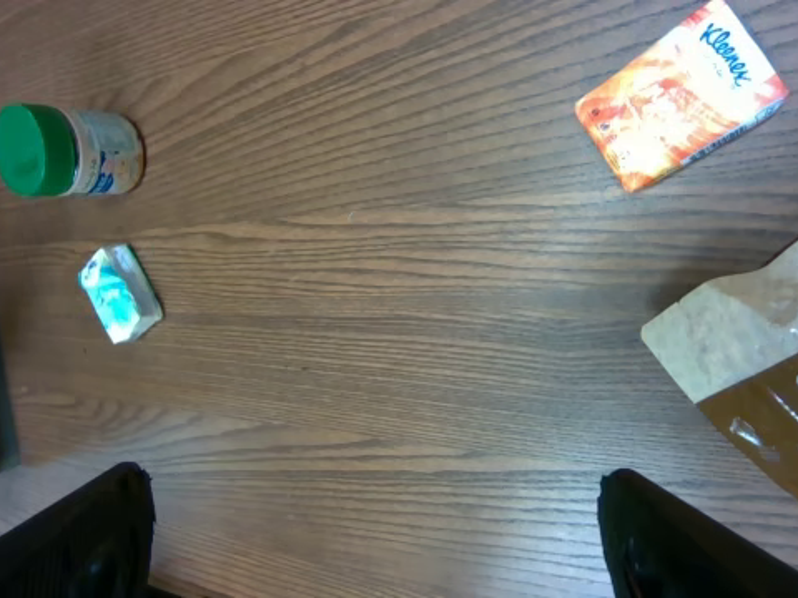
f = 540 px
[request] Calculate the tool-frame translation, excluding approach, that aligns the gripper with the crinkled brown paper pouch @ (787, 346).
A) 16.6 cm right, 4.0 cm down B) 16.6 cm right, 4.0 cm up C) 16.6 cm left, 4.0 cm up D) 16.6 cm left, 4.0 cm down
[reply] A
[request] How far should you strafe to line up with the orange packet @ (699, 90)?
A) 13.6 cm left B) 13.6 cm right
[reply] B
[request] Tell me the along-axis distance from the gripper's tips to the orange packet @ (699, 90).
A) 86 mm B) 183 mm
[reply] B
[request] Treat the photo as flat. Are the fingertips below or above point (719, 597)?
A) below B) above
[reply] B
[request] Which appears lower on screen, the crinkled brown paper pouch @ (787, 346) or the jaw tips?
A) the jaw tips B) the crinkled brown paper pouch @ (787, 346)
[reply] A
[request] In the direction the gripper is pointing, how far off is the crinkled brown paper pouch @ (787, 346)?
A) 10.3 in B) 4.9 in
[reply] B
